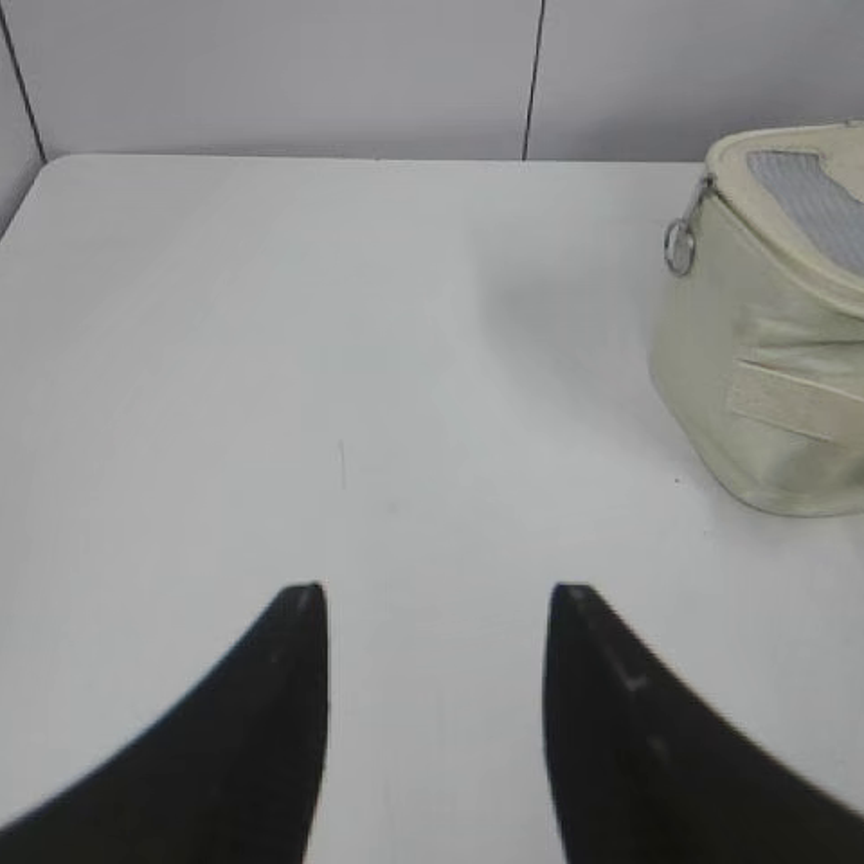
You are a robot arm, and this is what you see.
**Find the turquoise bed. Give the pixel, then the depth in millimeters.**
not found

